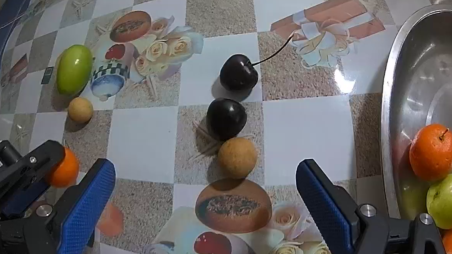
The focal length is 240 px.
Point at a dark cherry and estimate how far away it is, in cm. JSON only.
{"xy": [238, 73], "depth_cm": 16.1}
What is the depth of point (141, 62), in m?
0.214
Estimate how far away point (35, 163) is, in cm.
11.8
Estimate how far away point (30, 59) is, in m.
0.286
